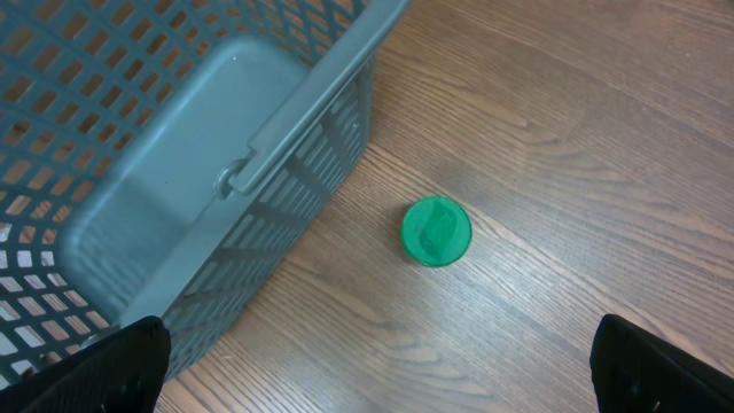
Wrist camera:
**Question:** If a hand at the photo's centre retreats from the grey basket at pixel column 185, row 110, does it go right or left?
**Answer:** Right

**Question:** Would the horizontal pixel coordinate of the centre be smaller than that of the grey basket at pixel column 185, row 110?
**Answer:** No

